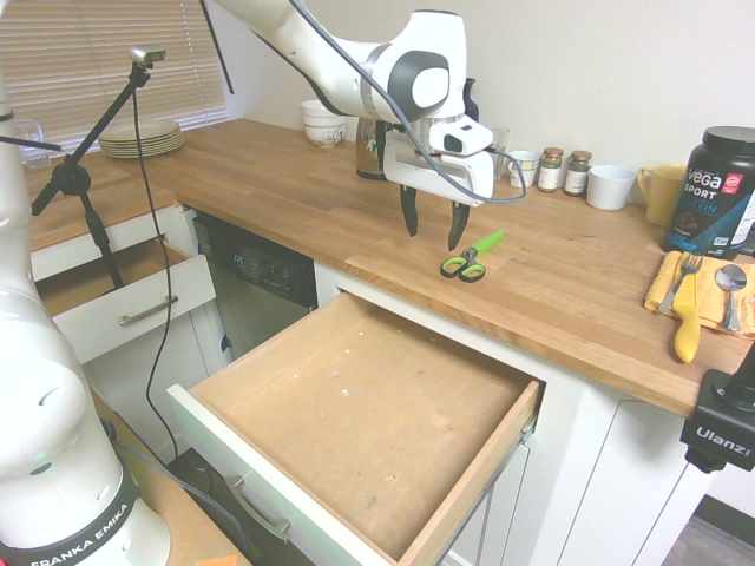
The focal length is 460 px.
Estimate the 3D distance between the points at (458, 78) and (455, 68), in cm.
1.3
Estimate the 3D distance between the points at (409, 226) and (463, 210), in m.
0.122
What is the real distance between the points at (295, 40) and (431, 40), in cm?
16.7
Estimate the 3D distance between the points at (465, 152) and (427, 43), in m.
0.146
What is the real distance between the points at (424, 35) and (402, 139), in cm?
17.8
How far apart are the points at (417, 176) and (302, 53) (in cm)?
25.6
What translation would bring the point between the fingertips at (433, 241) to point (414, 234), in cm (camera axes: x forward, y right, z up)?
1.9, -3.1, 1.4
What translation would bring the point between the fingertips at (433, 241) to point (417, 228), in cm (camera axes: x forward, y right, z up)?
1.8, -2.7, 2.5
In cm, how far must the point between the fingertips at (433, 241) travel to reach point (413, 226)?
4.4
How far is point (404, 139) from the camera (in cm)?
72.3
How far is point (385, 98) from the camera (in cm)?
55.4
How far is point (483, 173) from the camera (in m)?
0.648
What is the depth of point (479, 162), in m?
0.641
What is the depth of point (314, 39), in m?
0.565
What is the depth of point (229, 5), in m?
0.408
